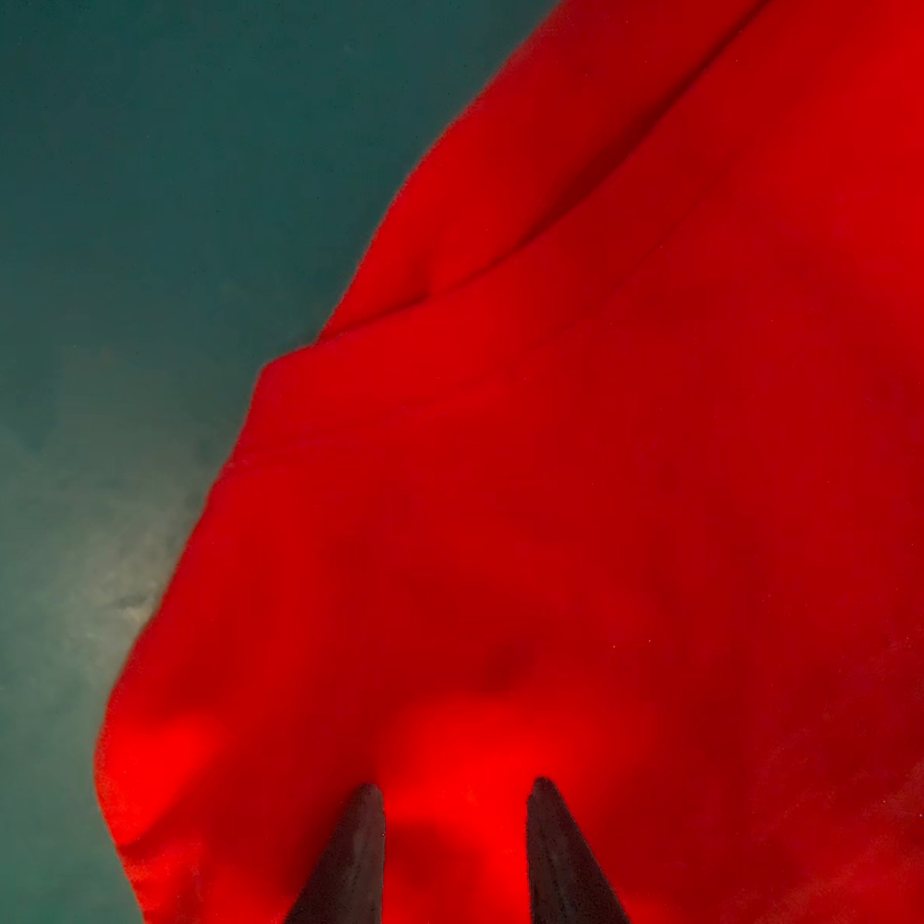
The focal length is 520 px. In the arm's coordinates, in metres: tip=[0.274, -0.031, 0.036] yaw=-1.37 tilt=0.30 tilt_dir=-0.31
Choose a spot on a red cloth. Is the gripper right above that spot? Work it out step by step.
Red cloth: pixel (703, 505)
Spot straight below the gripper: (432, 711)
Gap right in the picture ≈ 0.059 m
Gap up in the picture ≈ 0.042 m
Picture right, in the arm's axes = (cos(yaw), sin(yaw)) = (cos(-1.37), sin(-1.37)) = (0.199, -0.980)
Picture up, in the arm's axes = (-sin(yaw), cos(yaw)) = (0.980, 0.199)
Move = gap right * picture right + gap up * picture up = 0.059 * (0.199, -0.980) + 0.042 * (0.980, 0.199) = (0.053, -0.049) m
New position = tip + move = (0.274, -0.031) + (0.053, -0.049) = (0.327, -0.080) m
Distance to move = sqrt(0.053^2 + (-0.049)^2) = 0.072 m
Lined up (within 0.02 m)? 0.072 >= 0.02, so no
